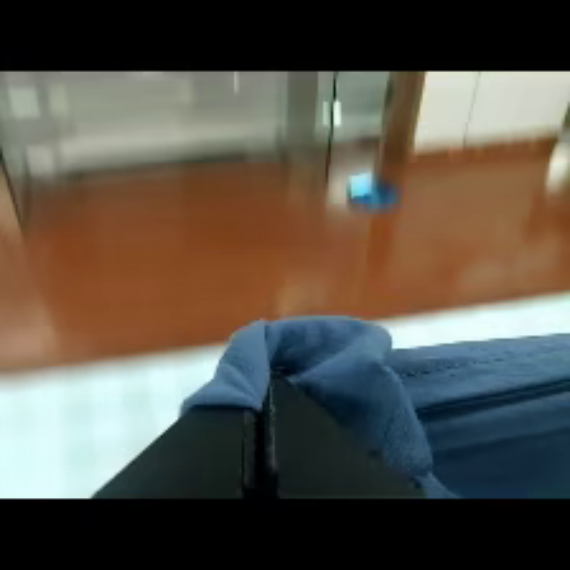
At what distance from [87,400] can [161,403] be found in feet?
0.303

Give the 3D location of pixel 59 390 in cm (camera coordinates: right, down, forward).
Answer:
(-25.7, 12.0, 76.3)

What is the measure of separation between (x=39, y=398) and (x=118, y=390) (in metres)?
0.097

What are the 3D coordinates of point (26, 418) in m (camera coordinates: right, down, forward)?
(-0.282, 0.146, 0.723)

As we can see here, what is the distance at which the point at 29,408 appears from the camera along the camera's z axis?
28.98 inches

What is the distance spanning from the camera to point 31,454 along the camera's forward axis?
0.678m

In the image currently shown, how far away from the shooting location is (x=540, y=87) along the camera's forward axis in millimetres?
2196

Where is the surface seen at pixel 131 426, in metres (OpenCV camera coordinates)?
(-0.155, 0.152, 0.707)

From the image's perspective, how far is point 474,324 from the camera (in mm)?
960

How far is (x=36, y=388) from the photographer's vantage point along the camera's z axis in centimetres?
76.7

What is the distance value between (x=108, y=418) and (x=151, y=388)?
66 mm

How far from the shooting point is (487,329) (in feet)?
3.119

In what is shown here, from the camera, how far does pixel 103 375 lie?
787mm

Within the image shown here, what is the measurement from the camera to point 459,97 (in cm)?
215.9

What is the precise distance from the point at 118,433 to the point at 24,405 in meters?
0.134

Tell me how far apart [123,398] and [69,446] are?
88 millimetres

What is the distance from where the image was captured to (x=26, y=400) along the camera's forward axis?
2.457ft
